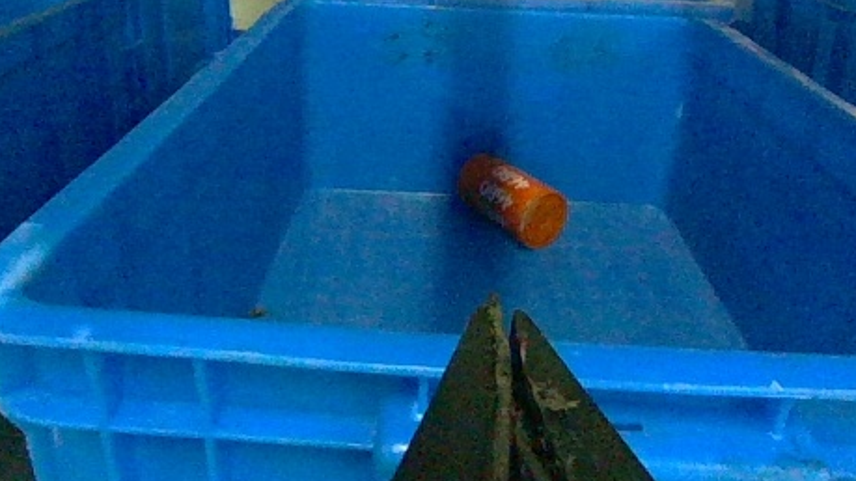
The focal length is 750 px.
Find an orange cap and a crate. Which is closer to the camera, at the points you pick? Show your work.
Orange cap: at (517, 200), depth ~ 53.1 cm
Crate: at (823, 4), depth ~ 62.2 cm
Compare the depths: 53.1 < 62.2
Closer: orange cap
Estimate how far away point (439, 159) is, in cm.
59.9
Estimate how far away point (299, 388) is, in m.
0.177
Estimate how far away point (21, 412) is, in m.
0.188
